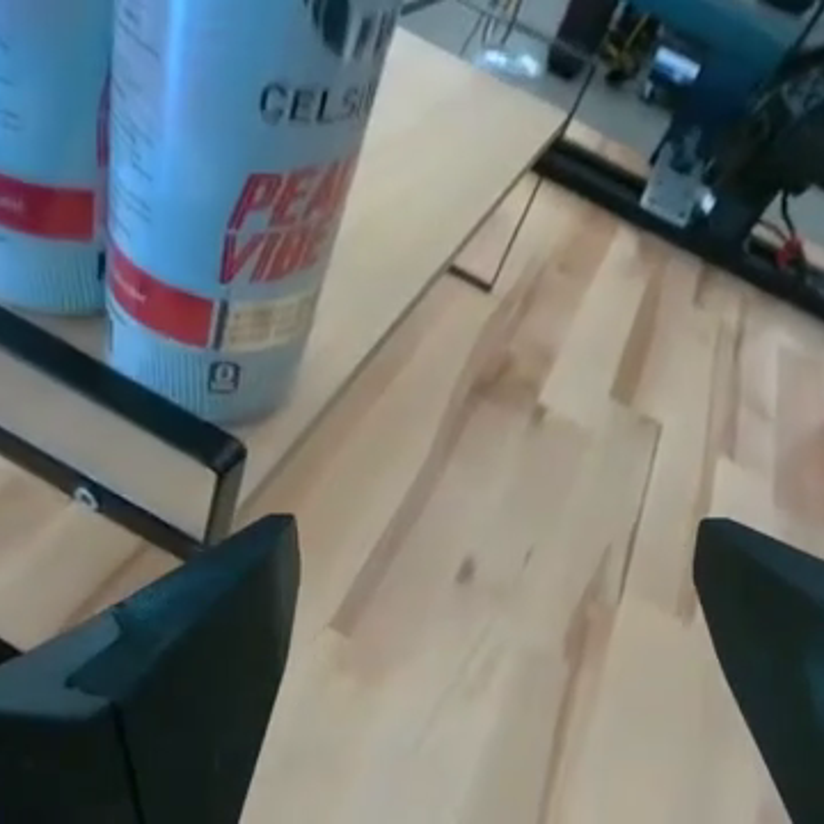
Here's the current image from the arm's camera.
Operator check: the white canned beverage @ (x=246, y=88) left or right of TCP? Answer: Left.
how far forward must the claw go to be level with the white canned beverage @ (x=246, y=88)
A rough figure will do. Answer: Approximately 2 in.
